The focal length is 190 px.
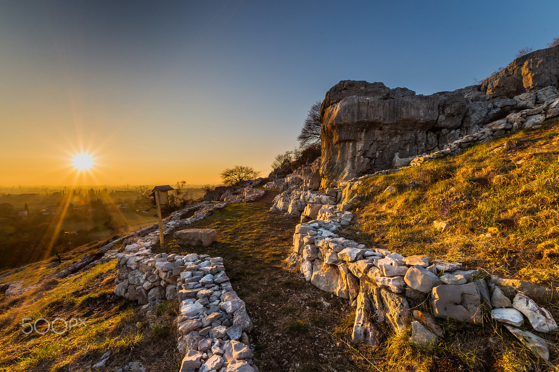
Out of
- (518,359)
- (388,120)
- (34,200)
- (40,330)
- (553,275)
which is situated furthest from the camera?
(34,200)

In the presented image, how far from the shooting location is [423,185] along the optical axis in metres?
7.30

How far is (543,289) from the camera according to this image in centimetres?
248

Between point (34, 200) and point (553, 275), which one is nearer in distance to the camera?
point (553, 275)

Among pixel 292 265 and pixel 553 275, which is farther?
pixel 292 265

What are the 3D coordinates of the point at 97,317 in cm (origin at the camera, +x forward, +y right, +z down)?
(497, -484, 352)

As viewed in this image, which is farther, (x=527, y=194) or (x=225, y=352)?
(x=527, y=194)

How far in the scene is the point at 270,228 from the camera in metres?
10.8

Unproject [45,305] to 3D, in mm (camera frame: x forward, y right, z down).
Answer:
(5902, -7418, 3789)

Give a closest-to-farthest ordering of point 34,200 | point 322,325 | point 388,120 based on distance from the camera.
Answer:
point 322,325, point 388,120, point 34,200

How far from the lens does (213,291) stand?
462 cm

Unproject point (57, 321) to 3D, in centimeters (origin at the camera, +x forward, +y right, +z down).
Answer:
(504, -601, 367)

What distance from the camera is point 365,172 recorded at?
16062 millimetres

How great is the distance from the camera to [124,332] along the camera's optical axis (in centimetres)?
409

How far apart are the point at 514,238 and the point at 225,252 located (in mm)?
7991

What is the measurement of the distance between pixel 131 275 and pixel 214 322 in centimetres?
432

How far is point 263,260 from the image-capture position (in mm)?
7000

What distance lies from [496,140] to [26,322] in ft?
61.6

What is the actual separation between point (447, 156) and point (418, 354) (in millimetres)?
10442

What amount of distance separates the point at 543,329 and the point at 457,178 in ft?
18.6

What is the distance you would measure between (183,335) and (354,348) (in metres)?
3.11

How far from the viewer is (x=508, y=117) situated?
9719 millimetres

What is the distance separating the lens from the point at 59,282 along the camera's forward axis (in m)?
8.59
